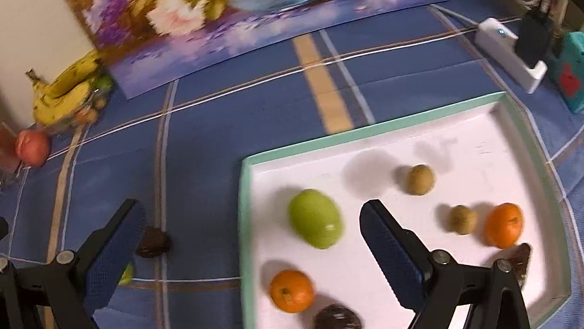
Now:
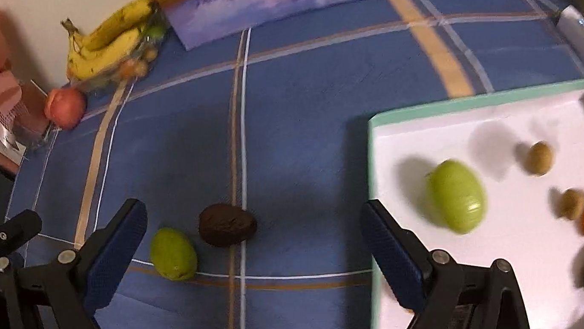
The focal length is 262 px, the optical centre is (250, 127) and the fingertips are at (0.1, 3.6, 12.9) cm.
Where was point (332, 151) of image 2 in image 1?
[224, 184]
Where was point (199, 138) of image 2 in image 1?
[134, 176]
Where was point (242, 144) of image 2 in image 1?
[162, 180]
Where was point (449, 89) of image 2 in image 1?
[328, 126]
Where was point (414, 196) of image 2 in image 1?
[285, 220]
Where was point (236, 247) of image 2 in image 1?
[159, 258]
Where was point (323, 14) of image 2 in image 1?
[235, 63]
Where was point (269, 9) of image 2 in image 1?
[190, 62]
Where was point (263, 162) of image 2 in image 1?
[178, 194]
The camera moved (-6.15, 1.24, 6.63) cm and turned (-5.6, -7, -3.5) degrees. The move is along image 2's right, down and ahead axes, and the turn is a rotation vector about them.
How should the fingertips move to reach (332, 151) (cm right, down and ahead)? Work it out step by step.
Match in image 1: (224, 184)
Lens distortion: small
Corrected for the turn = (224, 184) rotated by (5.6, 7, 3.5) degrees = (254, 157)
Disparity in x = 254 - 332 = -78 px
Pixels from centre = 254 - 250 = 4 px
Depth = (focal length * move right - pixels from centre * move ahead) / disparity = (262 * (-6.15) - 4 * 6.63) / (-78) = (-1611.3 - 26.52) / (-78) = -1637.82 / (-78) = 21.0 cm
Right of the camera ~ 6.8 cm
Down from the camera ~ 2.0 cm
From the fingertips = (right, down, depth) - fingertips = (6.8, 2.0, 21.0) - (0.1, 3.6, 12.9) = (6.7, -1.6, 8.1) cm
If I closed now, would that point be between the fingertips? no
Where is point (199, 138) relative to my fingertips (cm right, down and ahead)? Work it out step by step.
Match in image 1: (134, 176)
Lens distortion: too large to triangulate
Depth ~ 26.5 cm
Right of the camera = (x - centre x) * depth / focal length = (199 - 250) * 26.5 / 262 = -5.2 cm
Down from the camera = (y - centre y) * depth / focal length = (138 - 127) * 26.5 / 262 = 1.1 cm
From the fingertips = (right, down, depth) - fingertips = (-5.2, 1.1, 26.5) - (0.1, 3.6, 12.9) = (-5.3, -2.5, 13.6) cm
If I closed now, would that point be between the fingertips? no
